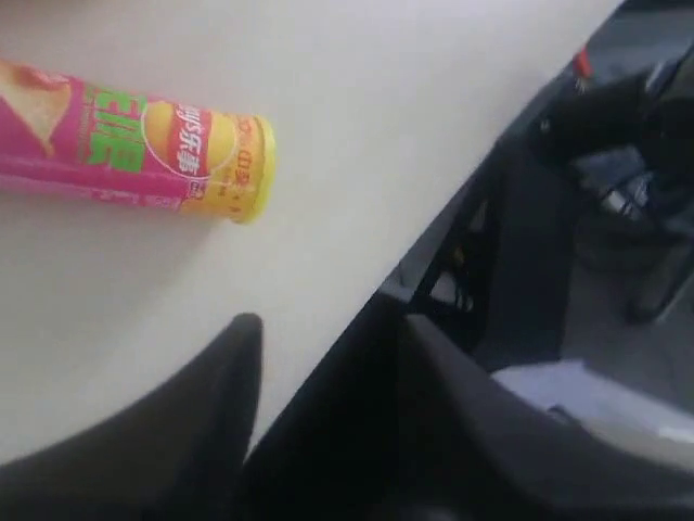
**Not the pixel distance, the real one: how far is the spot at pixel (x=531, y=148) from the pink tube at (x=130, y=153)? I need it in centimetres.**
roughly 37.1 centimetres

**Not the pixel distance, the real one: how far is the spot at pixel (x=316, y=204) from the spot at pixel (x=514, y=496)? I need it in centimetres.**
roughly 34.0 centimetres

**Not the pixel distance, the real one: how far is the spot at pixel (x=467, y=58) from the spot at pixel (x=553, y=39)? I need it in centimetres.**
roughly 12.0 centimetres

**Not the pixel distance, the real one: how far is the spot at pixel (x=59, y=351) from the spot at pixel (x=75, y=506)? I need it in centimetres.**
roughly 30.1 centimetres

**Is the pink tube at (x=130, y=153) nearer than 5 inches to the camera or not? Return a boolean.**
False

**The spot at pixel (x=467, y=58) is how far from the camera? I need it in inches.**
That's 19.4 inches.

